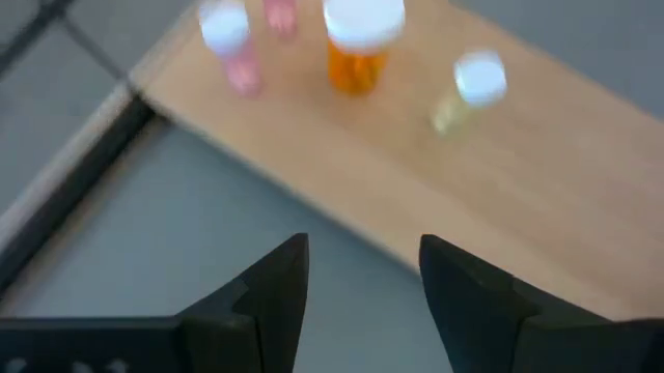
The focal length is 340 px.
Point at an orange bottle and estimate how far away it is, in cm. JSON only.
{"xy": [363, 21], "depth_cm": 18.3}
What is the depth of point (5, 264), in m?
0.24
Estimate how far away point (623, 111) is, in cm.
24.9
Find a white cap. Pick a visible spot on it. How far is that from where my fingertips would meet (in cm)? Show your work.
Where the fingertips would meet: pixel (366, 248), depth ≈ 11.0 cm
White cap: pixel (480, 78), depth ≈ 18.2 cm
Ahead = object depth − fingertip depth = 18.2 − 11.0 = 7.2 cm
Right of the fingertips ≈ 7.0 cm
Down from the fingertips ≈ -8.0 cm
Straight-line distance = √(ahead² + right² + down²) = √(7.2² + 7.0² + (-8.0)²) = 12.8 cm
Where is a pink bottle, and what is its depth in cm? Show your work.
Position in the image: (224, 20)
Opposite edges: (213, 52), (252, 43)
Size in pixels = √((252 − 213)² + (52 − 43)²) = 40 px
Real size ≈ 2.3 cm
Distance = focal length × real size / size in pixels = 340 × 2.3 / 40 = 19.5 cm
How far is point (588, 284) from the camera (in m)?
0.22
